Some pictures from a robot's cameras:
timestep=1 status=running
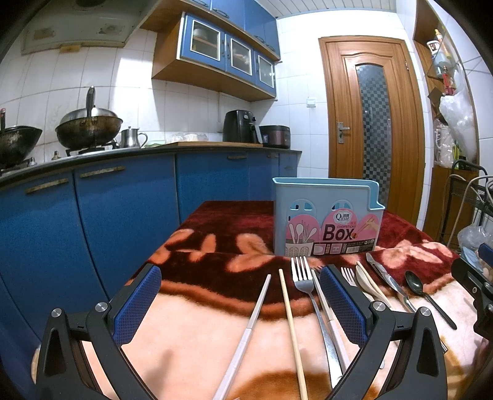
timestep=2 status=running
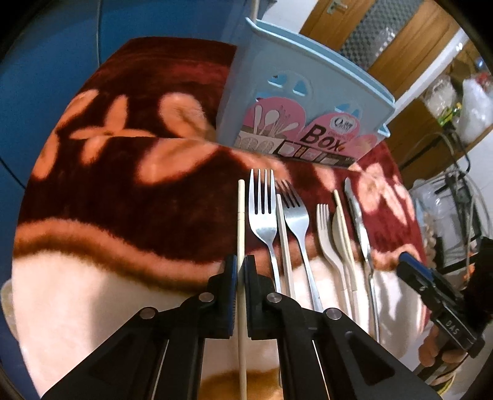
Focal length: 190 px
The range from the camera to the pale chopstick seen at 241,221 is 5 inches.
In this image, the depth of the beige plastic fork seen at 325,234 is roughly 6 inches.
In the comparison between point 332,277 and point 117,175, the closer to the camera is point 117,175.
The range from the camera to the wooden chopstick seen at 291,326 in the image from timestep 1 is 6 inches.
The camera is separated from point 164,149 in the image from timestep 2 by 6 inches.
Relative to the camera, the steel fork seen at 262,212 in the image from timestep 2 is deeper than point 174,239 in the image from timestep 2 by 1 inch.
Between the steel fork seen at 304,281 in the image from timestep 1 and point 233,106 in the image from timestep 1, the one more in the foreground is the steel fork seen at 304,281 in the image from timestep 1.
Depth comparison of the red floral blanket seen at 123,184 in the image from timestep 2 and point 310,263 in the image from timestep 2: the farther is point 310,263 in the image from timestep 2.
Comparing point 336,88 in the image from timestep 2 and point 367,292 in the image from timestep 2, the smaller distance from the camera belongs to point 336,88 in the image from timestep 2.
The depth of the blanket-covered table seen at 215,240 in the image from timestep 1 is 14 inches.
